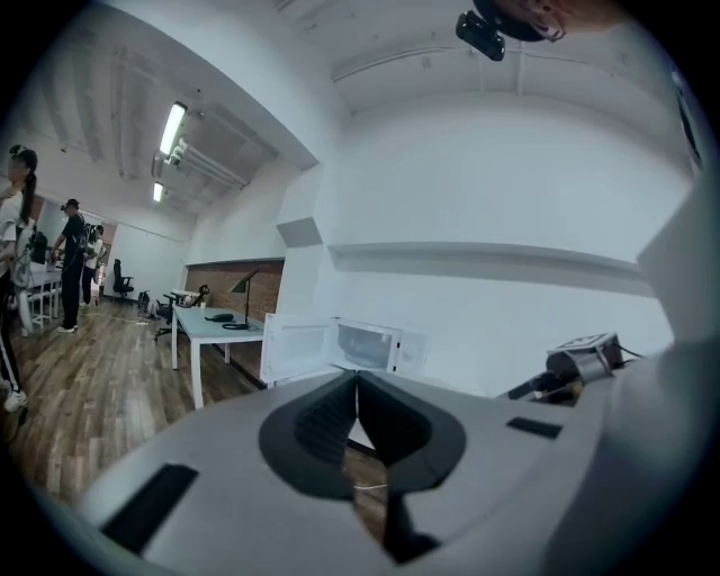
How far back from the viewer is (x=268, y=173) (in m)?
1.961

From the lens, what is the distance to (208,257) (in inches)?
97.94

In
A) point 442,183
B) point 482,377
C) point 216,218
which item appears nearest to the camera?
point 482,377

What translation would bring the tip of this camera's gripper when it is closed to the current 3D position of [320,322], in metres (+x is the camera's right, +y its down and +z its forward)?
(-0.186, 0.098, 0.631)

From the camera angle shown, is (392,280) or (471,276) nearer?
(471,276)

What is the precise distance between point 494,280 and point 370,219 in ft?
2.704

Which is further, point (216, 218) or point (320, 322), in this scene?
point (216, 218)

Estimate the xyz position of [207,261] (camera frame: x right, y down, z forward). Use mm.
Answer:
(-2795, -499, 2482)

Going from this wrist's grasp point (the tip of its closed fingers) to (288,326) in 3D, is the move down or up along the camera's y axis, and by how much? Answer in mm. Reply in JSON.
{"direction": "down", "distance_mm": 89}

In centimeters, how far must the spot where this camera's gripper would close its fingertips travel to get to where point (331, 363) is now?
79.1

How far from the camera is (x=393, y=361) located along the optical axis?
0.677 m

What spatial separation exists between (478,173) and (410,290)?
830 millimetres

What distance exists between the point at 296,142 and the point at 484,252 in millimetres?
1427

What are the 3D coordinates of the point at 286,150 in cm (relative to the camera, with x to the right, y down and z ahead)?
(-55.0, -103.9, 100.3)

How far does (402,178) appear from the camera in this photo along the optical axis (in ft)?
3.222

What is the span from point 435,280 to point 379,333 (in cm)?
48.0

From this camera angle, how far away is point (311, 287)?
1138 mm

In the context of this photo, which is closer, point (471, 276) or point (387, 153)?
point (471, 276)

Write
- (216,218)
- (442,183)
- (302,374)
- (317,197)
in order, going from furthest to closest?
(216,218), (317,197), (442,183), (302,374)

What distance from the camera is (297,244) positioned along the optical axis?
126.6cm

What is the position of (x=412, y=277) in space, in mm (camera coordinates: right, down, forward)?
(323, -70, 1020)

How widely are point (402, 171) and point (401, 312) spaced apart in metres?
0.932

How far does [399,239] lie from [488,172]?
2.255 feet

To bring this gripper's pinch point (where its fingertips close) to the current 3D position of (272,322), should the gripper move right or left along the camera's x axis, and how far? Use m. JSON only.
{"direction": "left", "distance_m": 0.303}

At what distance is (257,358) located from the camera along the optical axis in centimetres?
162.9

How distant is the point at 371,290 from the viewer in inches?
44.24

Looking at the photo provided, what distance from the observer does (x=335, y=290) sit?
1250 millimetres
